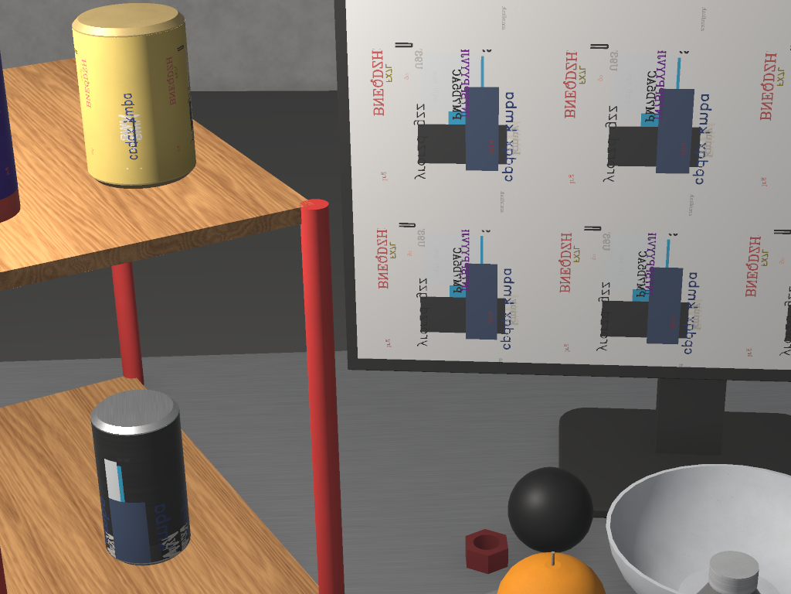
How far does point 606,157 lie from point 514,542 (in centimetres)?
31.2

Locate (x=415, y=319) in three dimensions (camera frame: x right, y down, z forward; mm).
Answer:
(17, 18, 1277)

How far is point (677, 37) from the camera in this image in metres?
1.156

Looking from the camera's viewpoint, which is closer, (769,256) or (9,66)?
(769,256)

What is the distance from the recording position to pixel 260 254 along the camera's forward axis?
131.84 inches

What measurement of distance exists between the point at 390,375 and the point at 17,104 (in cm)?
45.8

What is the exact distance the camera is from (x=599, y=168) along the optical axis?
1.206m

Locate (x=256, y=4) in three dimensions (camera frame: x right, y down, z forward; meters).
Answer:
(-0.391, -0.824, 4.330)

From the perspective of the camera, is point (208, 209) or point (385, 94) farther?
point (385, 94)

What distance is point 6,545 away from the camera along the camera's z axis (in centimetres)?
120.9

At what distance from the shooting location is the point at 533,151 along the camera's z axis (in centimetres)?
120.5

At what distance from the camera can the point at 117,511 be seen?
115.9cm

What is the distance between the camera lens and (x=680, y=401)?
1296 mm

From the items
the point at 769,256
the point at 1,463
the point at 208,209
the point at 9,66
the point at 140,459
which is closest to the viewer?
the point at 208,209

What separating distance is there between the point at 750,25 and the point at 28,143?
0.541 m

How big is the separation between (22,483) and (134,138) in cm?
40.6

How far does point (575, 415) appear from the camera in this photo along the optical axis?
1382 millimetres
